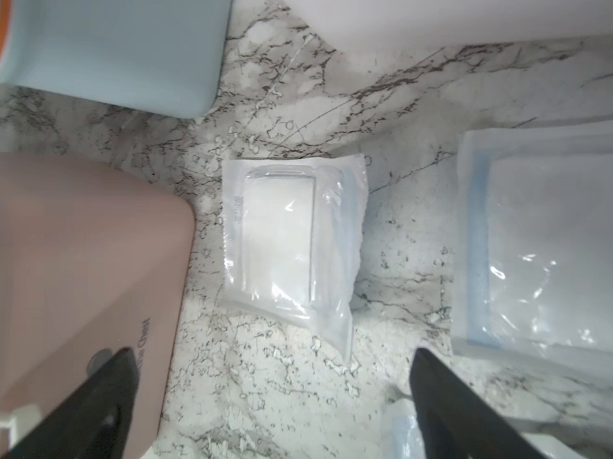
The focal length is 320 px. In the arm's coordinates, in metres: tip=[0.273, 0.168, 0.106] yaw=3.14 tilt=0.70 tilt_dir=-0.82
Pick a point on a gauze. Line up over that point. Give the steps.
Gauze: at (290, 248)
Where the gripper would land: (363, 291)
Error right in the image ≈ -0.045 m
Error up in the image ≈ 0.019 m
Image right, in the arm's axes = (cos(yaw), sin(yaw)) = (cos(3.14), sin(3.14)) = (-1.000, 0.002)
Image up, in the arm's axes = (-sin(yaw), cos(yaw)) = (-0.002, -1.000)
Move = error right × image right + error up × image up = -0.045 × (-1.000, 0.002) + 0.019 × (-0.002, -1.000) = (0.045, -0.019) m
Target = tip + move = (0.273, 0.168) + (0.045, -0.019) = (0.318, 0.149) m
Distance to move = √(0.045² + (-0.019)²) = 0.049 m
Lined up already (within 0.02 m)? 0.049 ≥ 0.02, so no
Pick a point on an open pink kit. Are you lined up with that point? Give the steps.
Open pink kit: at (67, 257)
Where the gripper would land: (363, 291)
Error right in the image ≈ -0.122 m
Error up in the image ≈ 0.020 m
Image right, in the arm's axes = (cos(yaw), sin(yaw)) = (cos(3.14), sin(3.14)) = (-1.000, 0.002)
Image up, in the arm's axes = (-sin(yaw), cos(yaw)) = (-0.002, -1.000)
Move = error right × image right + error up × image up = -0.122 × (-1.000, 0.002) + 0.020 × (-0.002, -1.000) = (0.122, -0.020) m
Target = tip + move = (0.273, 0.168) + (0.122, -0.020) = (0.395, 0.148) m
Distance to move = √(0.122² + (-0.020)²) = 0.124 m
Lined up (within 0.02 m)? 0.124 ≥ 0.02, so no
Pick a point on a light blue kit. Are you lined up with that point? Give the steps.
Light blue kit: at (107, 11)
Where the gripper would land: (363, 291)
Error right in the image ≈ -0.096 m
Error up in the image ≈ 0.130 m
Image right, in the arm's axes = (cos(yaw), sin(yaw)) = (cos(3.14), sin(3.14)) = (-1.000, 0.002)
Image up, in the arm's axes = (-sin(yaw), cos(yaw)) = (-0.002, -1.000)
Move = error right × image right + error up × image up = -0.096 × (-1.000, 0.002) + 0.130 × (-0.002, -1.000) = (0.096, -0.130) m
Target = tip + move = (0.273, 0.168) + (0.096, -0.130) = (0.369, 0.038) m
Distance to move = √(0.096² + (-0.130)²) = 0.162 m
Lined up (within 0.02 m)? 0.162 ≥ 0.02, so no
